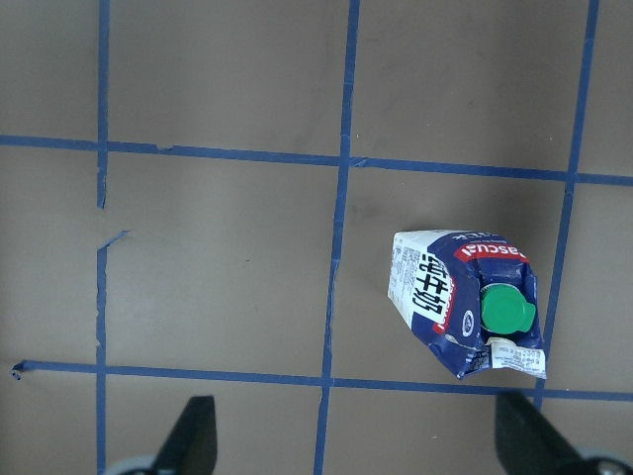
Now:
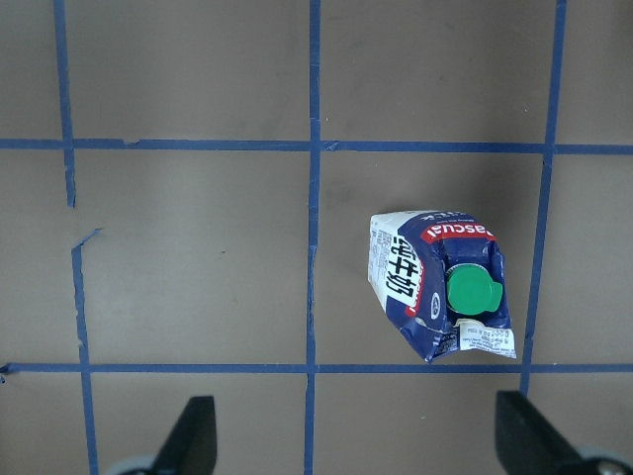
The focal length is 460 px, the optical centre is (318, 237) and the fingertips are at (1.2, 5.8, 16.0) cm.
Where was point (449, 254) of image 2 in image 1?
[483, 273]
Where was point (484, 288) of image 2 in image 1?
[517, 308]
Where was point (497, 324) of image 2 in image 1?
[529, 344]
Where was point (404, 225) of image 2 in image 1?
[434, 243]
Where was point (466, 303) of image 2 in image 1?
[499, 322]
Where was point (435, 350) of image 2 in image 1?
[467, 367]
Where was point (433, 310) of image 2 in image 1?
[465, 327]
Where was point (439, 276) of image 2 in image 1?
[474, 294]
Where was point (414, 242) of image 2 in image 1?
[447, 260]
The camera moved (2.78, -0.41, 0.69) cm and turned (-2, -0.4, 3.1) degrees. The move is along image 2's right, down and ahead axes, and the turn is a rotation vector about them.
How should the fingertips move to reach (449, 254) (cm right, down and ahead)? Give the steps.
Match in image 1: (483, 273)
Lens distortion: small
With the camera's turn undone = (483, 273) rotated by (2, 0.4, -3.1) degrees = (488, 248)
Shift in x = 488 - 449 = 39 px
Pixels from centre = 488 - 318 = 170 px
Depth = (focal length * move right - pixels from centre * move ahead) / shift = (460 * 2.78 - 170 * 0.69) / 39 = (1278.8 - 117.3) / 39 = 1161.5 / 39 = 29.8 cm
Right of the camera = (x - centre x) * depth / focal length = (449 - 318) * 29.8 / 460 = 8.5 cm
Down from the camera = (y - centre y) * depth / focal length = (254 - 237) * 29.8 / 460 = 1.1 cm
Offset = (right, down, depth) - fingertips = (8.5, 1.1, 29.8) - (1.2, 5.8, 16.0) = (7.3, -4.7, 13.8) cm
Would closing now pinch that exact spot? no
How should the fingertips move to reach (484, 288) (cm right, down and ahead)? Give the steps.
Match in image 1: (517, 308)
Lens distortion: small
With the camera's turn undone = (517, 308) rotated by (2, 0.4, -3.1) degrees = (523, 281)
Shift in x = 523 - 484 = 39 px
Pixels from centre = 523 - 318 = 205 px
Depth = (focal length * move right - pixels from centre * move ahead) / shift = (460 * 2.78 - 205 * 0.69) / 39 = (1278.8 - 141.45) / 39 = 1137.35 / 39 = 29.2 cm
Right of the camera = (x - centre x) * depth / focal length = (484 - 318) * 29.2 / 460 = 10.5 cm
Down from the camera = (y - centre y) * depth / focal length = (288 - 237) * 29.2 / 460 = 3.2 cm
Offset = (right, down, depth) - fingertips = (10.5, 3.2, 29.2) - (1.2, 5.8, 16.0) = (9.3, -2.6, 13.2) cm
Would closing now pinch that exact spot? no
